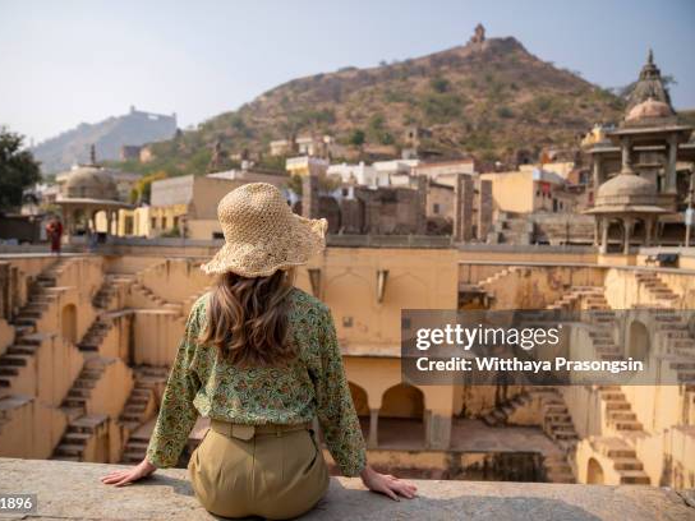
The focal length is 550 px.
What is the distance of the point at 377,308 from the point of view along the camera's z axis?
16722mm

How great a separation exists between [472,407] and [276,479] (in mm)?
16352

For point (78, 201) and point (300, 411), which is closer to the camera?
point (300, 411)

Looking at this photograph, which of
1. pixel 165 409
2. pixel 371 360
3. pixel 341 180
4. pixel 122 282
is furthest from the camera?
pixel 341 180

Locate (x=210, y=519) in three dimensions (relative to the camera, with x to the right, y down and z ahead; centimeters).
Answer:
(-65, 123, 260)

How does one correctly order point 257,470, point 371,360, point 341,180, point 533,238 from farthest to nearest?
1. point 341,180
2. point 533,238
3. point 371,360
4. point 257,470

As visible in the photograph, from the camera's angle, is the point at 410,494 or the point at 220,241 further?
the point at 220,241

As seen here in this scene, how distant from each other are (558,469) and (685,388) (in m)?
4.80

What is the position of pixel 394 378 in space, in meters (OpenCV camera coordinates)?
(1.33, 3.39, 15.92)

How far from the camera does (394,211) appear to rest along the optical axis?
34.0 meters

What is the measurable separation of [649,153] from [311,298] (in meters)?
29.9

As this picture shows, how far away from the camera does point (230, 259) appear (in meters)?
2.62

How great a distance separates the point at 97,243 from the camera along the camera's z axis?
20.9 meters

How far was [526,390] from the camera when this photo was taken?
17617 mm

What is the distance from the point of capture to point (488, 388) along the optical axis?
58.8 ft

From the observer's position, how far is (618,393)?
45.7 feet

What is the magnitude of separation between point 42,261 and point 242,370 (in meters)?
16.5

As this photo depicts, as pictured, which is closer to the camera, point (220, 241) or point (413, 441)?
point (413, 441)

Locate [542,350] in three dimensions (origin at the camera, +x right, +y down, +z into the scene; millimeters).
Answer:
(6450, 2986, 18563)

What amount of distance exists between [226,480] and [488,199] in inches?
1183

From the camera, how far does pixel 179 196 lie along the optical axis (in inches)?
1243

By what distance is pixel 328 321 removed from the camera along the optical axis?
2.80 meters

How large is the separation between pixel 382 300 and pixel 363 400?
3.76 meters
